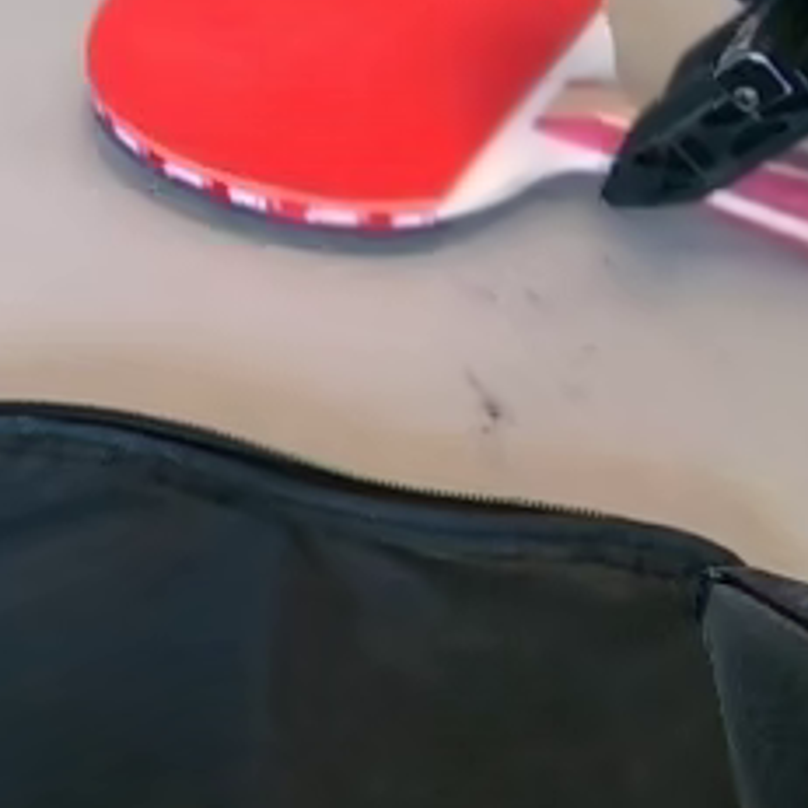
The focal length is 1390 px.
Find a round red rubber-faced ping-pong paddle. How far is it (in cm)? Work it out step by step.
Position in the image: (344, 71)
Edge pixels: (89, 73), (613, 73)
Size in the image = 613 - 89 = 524 px
Actual size ≈ 16.1 cm
Distance from the camera = focal length × actual size / size in the image = 1390 × 16.1 / 524 = 42.7 cm
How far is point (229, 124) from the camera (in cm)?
41.6
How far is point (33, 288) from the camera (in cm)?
38.3
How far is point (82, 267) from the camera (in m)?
0.389
